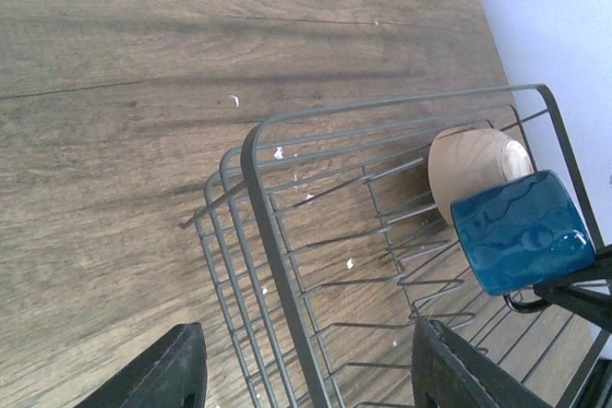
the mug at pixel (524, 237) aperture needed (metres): 0.086
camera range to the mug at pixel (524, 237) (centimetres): 32.3
